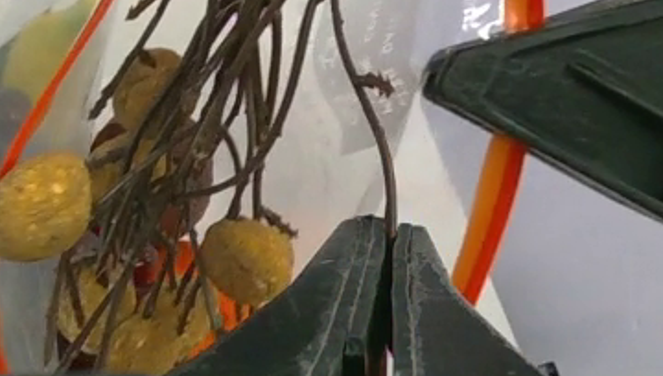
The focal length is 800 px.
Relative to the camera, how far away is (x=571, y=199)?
0.766 meters

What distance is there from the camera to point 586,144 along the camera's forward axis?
20.2 centimetres

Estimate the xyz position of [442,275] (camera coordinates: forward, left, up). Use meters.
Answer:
(0.111, -0.016, -0.012)

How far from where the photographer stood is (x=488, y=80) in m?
0.196

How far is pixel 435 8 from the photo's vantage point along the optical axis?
8.09 inches

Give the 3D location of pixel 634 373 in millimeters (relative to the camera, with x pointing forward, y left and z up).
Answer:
(793, -309, -188)

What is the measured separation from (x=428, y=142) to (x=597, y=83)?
1.800 ft

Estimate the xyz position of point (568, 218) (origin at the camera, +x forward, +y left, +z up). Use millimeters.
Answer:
(771, -234, -30)

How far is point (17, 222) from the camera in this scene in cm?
18.8

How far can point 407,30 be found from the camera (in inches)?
8.11

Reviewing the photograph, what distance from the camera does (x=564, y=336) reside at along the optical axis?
811mm

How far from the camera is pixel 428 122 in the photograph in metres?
0.758

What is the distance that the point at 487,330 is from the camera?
0.297 feet
